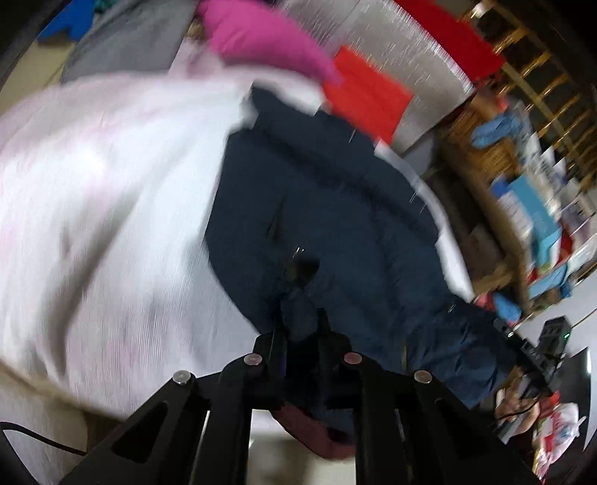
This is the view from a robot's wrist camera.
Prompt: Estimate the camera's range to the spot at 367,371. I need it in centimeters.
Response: 6.8 cm

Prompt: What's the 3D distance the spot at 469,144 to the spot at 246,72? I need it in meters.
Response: 0.875 m

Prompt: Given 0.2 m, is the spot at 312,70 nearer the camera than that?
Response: no

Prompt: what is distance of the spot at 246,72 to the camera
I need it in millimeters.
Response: 405 mm

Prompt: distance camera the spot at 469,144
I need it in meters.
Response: 0.666 m

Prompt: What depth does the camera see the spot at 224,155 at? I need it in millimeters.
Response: 239 mm

